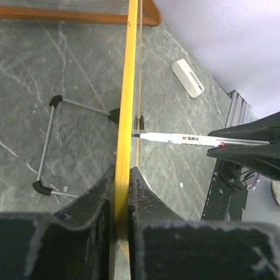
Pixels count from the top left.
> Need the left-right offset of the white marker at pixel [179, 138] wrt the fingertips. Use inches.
right 1.8in
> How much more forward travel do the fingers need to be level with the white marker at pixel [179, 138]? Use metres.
0.065m
